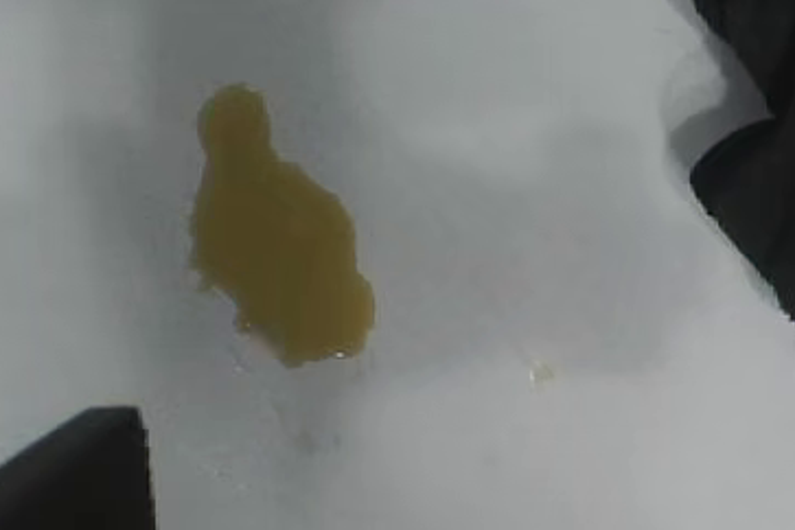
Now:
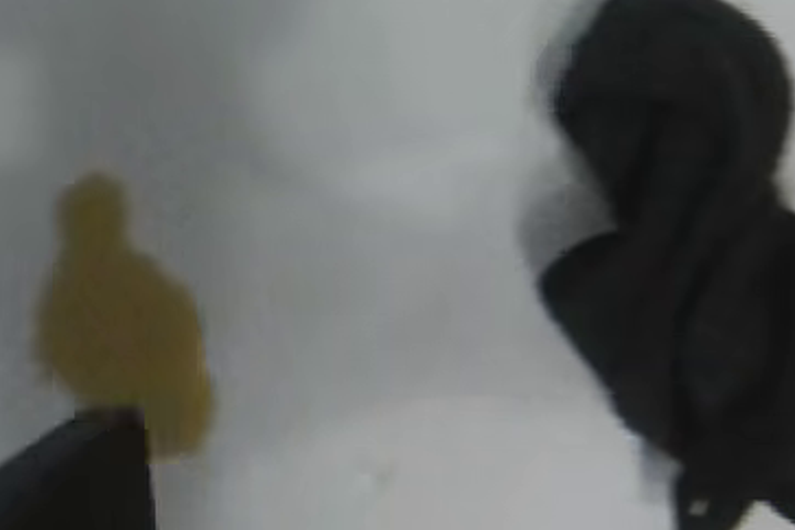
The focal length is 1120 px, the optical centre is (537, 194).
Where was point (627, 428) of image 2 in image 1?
[792, 321]
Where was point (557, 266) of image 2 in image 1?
[707, 160]
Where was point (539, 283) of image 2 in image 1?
[689, 179]
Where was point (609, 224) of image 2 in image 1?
[763, 113]
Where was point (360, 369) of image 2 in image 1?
[509, 272]
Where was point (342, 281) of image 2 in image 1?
[486, 185]
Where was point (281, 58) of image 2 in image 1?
out of view
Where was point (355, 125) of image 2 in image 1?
[490, 25]
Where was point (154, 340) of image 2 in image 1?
[305, 250]
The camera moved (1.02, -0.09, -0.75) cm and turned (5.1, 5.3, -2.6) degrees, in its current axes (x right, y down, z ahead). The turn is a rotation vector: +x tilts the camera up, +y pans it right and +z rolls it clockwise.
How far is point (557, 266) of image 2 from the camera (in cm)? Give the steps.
In image 1: (707, 160)
Lens distortion: small
With the camera's turn undone = (707, 160) rotated by (-5.1, -5.3, 2.6) degrees = (601, 265)
Shift in x = 601 - 557 = 44 px
Pixels from centre = 601 - 537 = 64 px
Depth = (focal length * move right - pixels from centre * move ahead) / shift = (1120 * 1.02 - 64 * (-0.75)) / 44 = (1142.4 - (-48)) / 44 = 1190.4 / 44 = 27.1 cm
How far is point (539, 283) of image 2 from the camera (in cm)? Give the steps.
In image 1: (689, 179)
Lens distortion: small
With the camera's turn undone = (689, 179) rotated by (-5.1, -5.3, 2.6) degrees = (583, 283)
Shift in x = 583 - 539 = 44 px
Pixels from centre = 583 - 537 = 46 px
Depth = (focal length * move right - pixels from centre * move ahead) / shift = (1120 * 1.02 - 46 * (-0.75)) / 44 = (1142.4 - (-34.5)) / 44 = 1176.9 / 44 = 26.7 cm
